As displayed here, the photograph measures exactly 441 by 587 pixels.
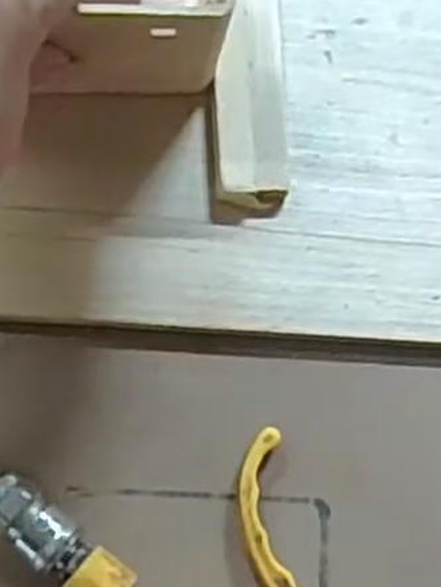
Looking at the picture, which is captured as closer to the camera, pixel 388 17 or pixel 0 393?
pixel 0 393

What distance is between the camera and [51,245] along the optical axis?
1.126 ft

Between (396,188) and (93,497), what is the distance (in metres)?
0.17

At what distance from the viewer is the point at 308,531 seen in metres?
0.34

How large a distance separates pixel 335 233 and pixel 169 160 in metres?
0.07

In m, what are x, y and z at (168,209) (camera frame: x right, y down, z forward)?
(-0.020, -0.031, 0.356)

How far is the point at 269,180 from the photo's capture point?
0.36 meters

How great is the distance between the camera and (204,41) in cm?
32.7

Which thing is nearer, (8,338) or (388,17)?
(8,338)

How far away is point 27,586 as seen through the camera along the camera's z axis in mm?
318

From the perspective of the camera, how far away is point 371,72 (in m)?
0.38

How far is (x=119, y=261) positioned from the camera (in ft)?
1.14

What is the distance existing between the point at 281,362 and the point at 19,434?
0.10 m

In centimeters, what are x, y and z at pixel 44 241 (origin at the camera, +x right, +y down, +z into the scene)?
(-6.5, -1.9, 34.3)

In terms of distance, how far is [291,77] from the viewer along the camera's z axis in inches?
14.87

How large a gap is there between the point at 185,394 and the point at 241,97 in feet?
0.37

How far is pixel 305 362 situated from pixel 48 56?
0.14 m

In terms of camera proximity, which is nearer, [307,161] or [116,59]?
[116,59]

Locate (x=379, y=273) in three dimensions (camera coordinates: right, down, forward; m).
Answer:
(0.061, -0.007, 0.362)

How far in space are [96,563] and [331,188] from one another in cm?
17.0

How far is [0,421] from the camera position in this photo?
33.1 cm
